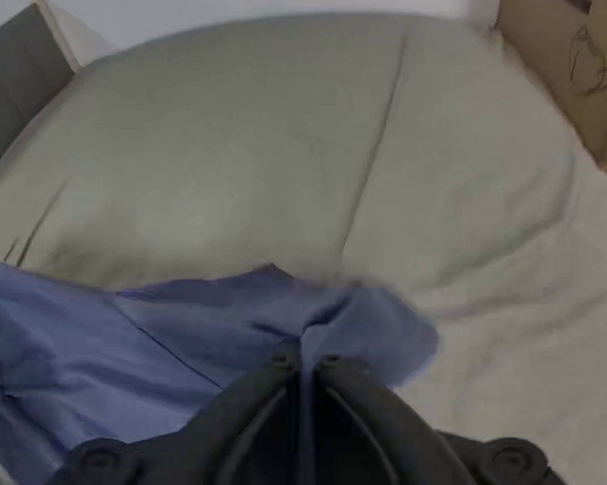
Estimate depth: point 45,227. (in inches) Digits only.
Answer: 14
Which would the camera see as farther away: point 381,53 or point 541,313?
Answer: point 381,53
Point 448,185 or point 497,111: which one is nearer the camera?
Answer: point 448,185
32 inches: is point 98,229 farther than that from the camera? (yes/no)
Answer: No
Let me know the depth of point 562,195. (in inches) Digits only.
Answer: 11
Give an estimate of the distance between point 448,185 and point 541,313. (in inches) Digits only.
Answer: 7
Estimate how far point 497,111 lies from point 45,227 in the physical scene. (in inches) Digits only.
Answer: 30
